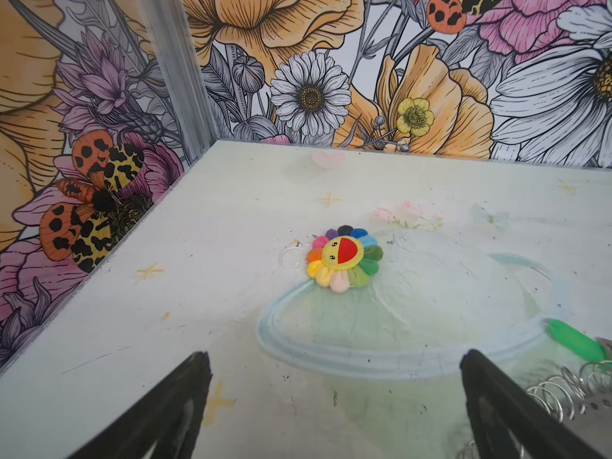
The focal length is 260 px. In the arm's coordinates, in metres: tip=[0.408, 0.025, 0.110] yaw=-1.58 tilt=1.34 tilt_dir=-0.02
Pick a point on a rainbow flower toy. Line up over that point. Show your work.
Rainbow flower toy: pixel (344, 259)
Going straight down, the gripper lands at: (330, 442)
Gap right in the image ≈ 0.012 m
Gap up in the image ≈ 0.118 m
Image right, in the arm's axes = (cos(yaw), sin(yaw)) = (cos(-1.58), sin(-1.58)) = (-0.009, -1.000)
Image up, in the arm's axes = (-sin(yaw), cos(yaw)) = (1.000, -0.009)
Move = gap right × image right + gap up × image up = 0.012 × (-0.009, -1.000) + 0.118 × (1.000, -0.009) = (0.118, -0.013) m
Target = tip + move = (0.408, 0.025) + (0.118, -0.013) = (0.526, 0.012) m
Distance to move = √(0.118² + (-0.013)²) = 0.119 m
Already lined up (within 0.02 m)? 0.119 ≥ 0.02, so no
